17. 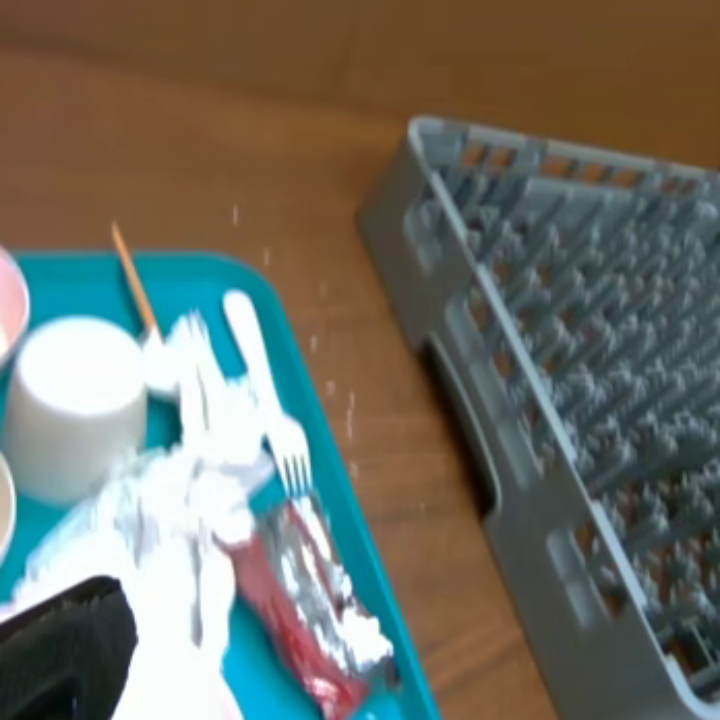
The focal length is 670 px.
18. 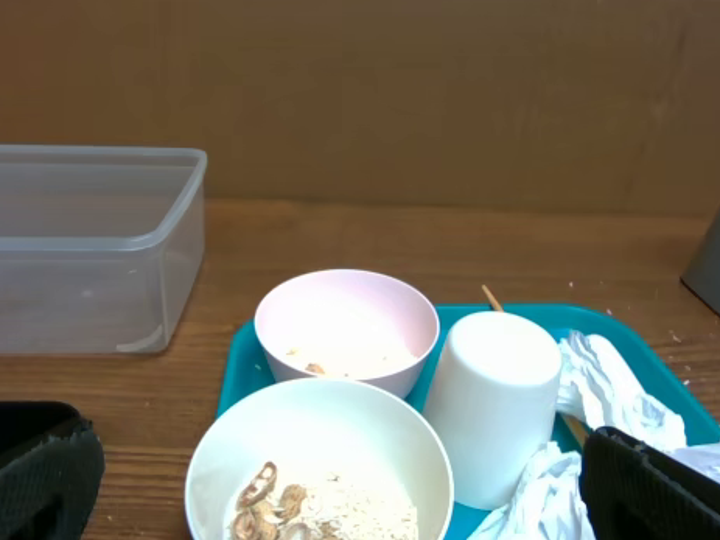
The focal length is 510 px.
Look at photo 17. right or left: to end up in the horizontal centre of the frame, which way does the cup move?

right

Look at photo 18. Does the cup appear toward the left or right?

right

